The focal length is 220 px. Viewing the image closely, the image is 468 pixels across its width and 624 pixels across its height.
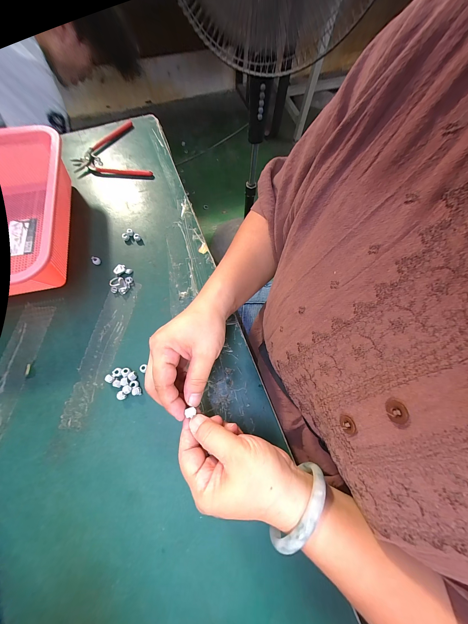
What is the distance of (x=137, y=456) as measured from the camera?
0.826 feet

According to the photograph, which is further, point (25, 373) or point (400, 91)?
point (25, 373)

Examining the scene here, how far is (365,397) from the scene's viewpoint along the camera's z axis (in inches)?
5.93

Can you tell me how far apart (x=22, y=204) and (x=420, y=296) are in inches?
21.65

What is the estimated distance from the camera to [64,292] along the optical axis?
31.5 centimetres

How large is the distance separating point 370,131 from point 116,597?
0.454 m

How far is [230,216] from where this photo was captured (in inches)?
50.14

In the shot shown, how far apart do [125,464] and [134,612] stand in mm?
124

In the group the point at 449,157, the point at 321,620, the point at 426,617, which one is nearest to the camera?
the point at 449,157

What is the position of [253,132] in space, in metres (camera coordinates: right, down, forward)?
(0.060, -0.540, 0.655)

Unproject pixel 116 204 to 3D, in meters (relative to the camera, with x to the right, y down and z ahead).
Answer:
(-0.202, -0.185, 0.373)

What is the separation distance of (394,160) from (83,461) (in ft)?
1.314

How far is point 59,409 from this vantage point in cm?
26.6

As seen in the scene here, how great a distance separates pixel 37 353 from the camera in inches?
11.34

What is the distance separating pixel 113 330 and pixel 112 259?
0.374 feet

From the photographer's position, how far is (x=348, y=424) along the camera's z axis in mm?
158

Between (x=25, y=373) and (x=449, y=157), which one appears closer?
(x=449, y=157)

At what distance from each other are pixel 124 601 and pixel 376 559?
238 millimetres

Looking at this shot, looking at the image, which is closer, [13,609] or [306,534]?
[306,534]

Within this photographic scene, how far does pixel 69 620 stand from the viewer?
20.7cm

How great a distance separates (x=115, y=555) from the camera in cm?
22.3

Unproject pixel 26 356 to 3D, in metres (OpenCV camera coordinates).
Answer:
(-0.275, 0.058, 0.287)

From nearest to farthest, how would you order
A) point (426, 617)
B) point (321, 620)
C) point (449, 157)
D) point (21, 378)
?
point (449, 157)
point (426, 617)
point (321, 620)
point (21, 378)
